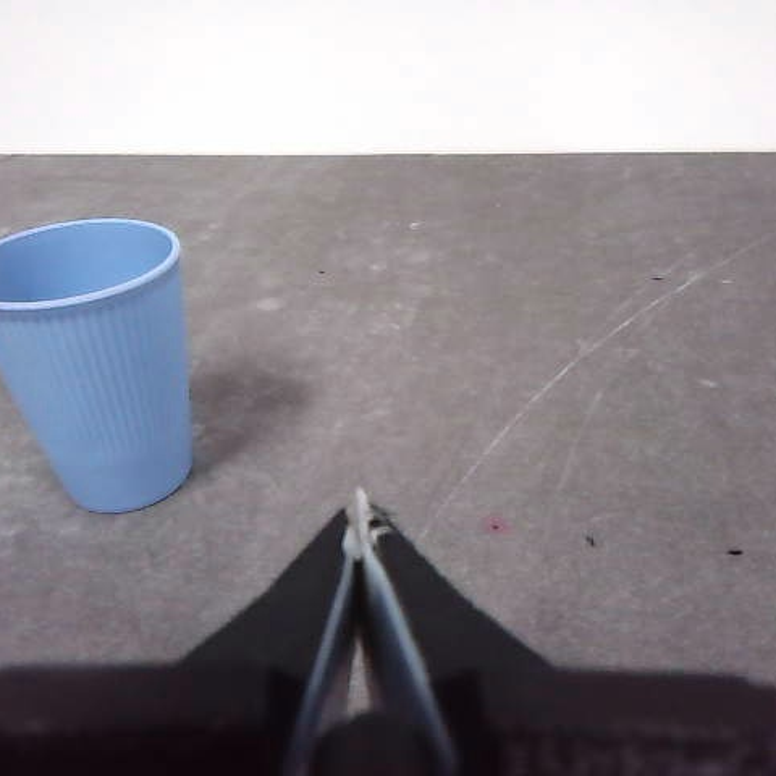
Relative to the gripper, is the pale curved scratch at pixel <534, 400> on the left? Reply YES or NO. NO.
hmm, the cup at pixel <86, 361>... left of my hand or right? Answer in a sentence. The cup at pixel <86, 361> is positioned to the gripper's left.
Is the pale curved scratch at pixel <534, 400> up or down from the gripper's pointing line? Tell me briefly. Move down.
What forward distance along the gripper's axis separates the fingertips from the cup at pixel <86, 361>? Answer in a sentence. The fingertips would draw even with the cup at pixel <86, 361> after a forward move of 5.2 in.
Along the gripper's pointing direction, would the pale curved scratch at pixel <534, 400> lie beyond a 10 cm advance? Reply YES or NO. YES.
